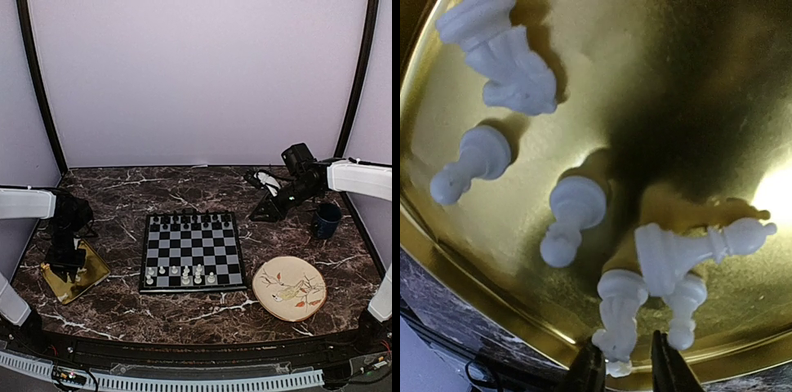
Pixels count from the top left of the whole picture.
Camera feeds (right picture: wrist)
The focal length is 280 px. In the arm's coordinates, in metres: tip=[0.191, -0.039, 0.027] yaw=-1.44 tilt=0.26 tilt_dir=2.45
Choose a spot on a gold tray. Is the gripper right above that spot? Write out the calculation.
Gold tray: pixel (417, 238)
Spot straight below the gripper: (636, 310)
Gap right in the image ≈ -0.098 m
Gap up in the image ≈ 0.027 m
Image right, in the arm's axes = (cos(yaw), sin(yaw)) = (cos(-1.44), sin(-1.44)) = (0.130, -0.991)
Image up, in the arm's axes = (-sin(yaw), cos(yaw)) = (0.991, 0.130)
Move = gap right * image right + gap up * image up = -0.098 * (0.130, -0.991) + 0.027 * (0.991, 0.130) = (0.014, 0.101) m
New position = tip + move = (0.191, -0.039) + (0.014, 0.101) = (0.205, 0.062) m
Distance to move = sqrt(0.014^2 + 0.101^2) = 0.102 m
Lined up (within 0.02 m)? 0.102 >= 0.02, so no
